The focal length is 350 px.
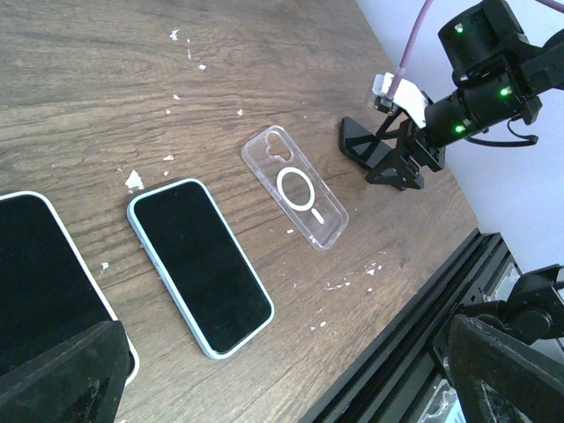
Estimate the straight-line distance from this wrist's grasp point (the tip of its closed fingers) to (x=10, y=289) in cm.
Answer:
20.9

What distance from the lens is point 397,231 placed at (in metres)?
0.510

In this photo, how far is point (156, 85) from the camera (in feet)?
1.143

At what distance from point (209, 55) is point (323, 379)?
0.383 meters

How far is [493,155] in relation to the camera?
691 millimetres

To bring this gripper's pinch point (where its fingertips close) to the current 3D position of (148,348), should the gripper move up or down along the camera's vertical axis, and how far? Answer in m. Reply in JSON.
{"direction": "down", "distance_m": 0.066}

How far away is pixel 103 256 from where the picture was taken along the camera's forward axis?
0.262 metres

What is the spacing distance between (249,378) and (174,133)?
239 mm

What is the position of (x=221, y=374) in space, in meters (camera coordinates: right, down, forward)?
(-0.053, 0.132, 0.283)

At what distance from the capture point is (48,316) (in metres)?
0.219

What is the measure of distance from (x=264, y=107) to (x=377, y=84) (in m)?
0.143

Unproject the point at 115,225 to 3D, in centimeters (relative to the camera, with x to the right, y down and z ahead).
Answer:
(-13.7, 0.9, 27.6)

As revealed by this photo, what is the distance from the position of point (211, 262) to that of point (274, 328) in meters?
0.090

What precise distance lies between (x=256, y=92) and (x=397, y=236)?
0.283m

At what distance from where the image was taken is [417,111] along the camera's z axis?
0.430 m

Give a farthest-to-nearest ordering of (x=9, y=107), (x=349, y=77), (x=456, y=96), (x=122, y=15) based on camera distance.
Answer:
(x=349, y=77)
(x=456, y=96)
(x=122, y=15)
(x=9, y=107)

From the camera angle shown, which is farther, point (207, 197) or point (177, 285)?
point (207, 197)

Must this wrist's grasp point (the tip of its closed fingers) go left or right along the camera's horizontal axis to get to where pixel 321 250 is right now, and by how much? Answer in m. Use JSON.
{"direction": "right", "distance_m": 0.041}

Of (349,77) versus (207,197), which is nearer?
(207,197)

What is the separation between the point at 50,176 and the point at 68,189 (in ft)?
0.049

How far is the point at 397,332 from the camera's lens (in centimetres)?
43.3

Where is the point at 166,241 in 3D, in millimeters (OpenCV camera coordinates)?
(-98, 23, 285)

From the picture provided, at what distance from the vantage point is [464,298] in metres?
0.535

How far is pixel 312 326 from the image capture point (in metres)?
0.356

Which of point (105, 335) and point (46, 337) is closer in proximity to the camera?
point (105, 335)

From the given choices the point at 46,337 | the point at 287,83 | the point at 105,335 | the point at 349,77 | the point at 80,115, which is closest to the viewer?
the point at 105,335

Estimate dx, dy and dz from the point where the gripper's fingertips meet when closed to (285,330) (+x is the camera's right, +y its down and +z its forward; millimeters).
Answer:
(-1, 78, 239)
